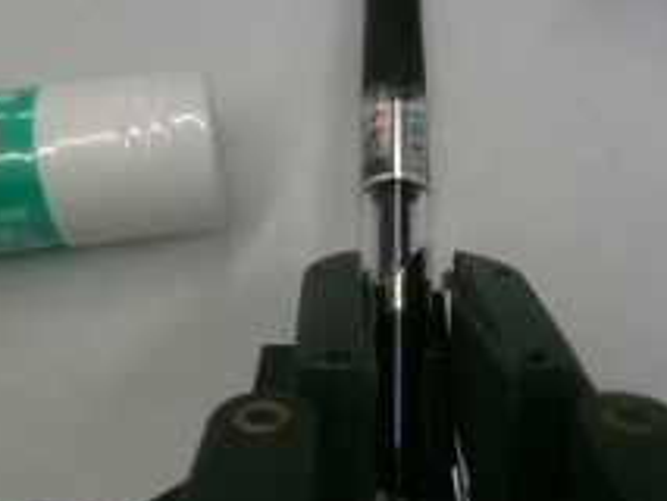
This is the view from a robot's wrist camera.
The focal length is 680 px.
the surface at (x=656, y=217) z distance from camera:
12.7 cm
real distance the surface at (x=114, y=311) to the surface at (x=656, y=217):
10.0 cm
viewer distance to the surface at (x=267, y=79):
13.2 cm
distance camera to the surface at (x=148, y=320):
11.5 cm
